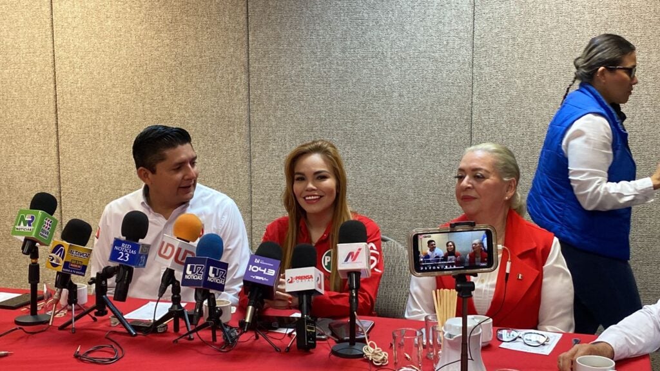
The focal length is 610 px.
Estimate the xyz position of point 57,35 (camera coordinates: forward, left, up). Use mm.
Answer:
(3885, 1732, 953)

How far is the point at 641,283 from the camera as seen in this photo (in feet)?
10.7

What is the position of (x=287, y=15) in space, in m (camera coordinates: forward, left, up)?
(3.58, 0.25, 1.00)

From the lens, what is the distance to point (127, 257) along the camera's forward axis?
183 centimetres

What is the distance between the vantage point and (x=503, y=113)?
3334mm

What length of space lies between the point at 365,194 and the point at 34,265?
1952 mm

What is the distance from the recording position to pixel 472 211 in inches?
90.7

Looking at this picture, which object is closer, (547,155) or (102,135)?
(547,155)

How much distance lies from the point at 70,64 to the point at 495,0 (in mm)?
2617

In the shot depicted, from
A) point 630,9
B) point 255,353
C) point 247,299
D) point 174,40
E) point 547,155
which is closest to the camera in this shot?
point 255,353

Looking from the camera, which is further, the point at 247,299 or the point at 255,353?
the point at 247,299

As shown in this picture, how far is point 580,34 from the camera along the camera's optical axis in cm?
321

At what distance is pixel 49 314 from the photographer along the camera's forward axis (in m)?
2.07

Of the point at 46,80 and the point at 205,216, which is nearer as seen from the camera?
the point at 205,216

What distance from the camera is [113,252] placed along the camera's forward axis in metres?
1.83

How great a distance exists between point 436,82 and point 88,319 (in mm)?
2195

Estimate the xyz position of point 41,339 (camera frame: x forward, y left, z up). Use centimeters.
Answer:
(189, 89, -47)

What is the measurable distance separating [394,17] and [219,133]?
1247 millimetres

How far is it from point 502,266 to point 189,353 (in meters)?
1.13

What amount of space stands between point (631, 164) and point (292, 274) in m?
1.74

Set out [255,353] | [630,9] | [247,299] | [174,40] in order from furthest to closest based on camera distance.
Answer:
1. [174,40]
2. [630,9]
3. [247,299]
4. [255,353]

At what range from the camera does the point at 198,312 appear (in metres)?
1.86

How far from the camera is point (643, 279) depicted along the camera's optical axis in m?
3.25
